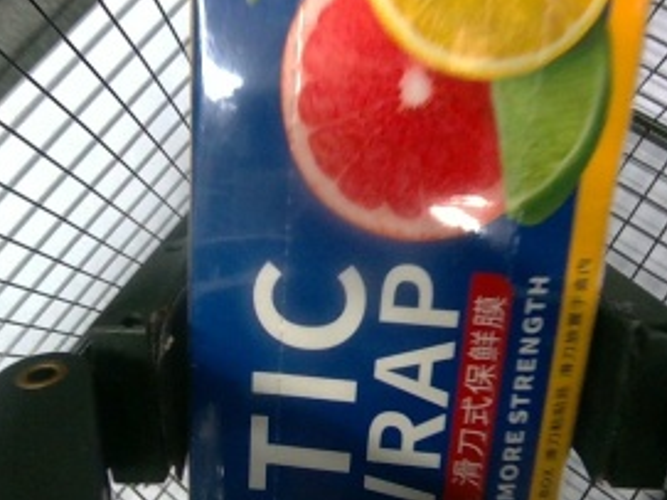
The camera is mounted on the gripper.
<question>What depth does the camera see the point at (439, 104) at? Use cm.</question>
<answer>5.4 cm</answer>
<question>What depth does the camera see the plastic wrap box at (397, 286) at? Use cm.</question>
<answer>5.8 cm</answer>
<question>What depth does the camera see the point at (116, 272) at? Use cm.</question>
<answer>21.4 cm</answer>
<question>What depth does the camera see the point at (360, 491) at? Use cm.</question>
<answer>6.2 cm</answer>
<question>What depth does the camera see the point at (227, 442) at? Use cm.</question>
<answer>6.2 cm</answer>
<question>What depth does the camera see the point at (239, 336) at? Use cm.</question>
<answer>6.0 cm</answer>
<question>I want to know how far the point at (377, 318) is from the camera. Use cm.</question>
<answer>5.8 cm</answer>
<question>Taking depth into account, what's the distance between the plastic wrap box at (397, 286) and the point at (360, 491)? Use cm.</question>
<answer>2.4 cm</answer>
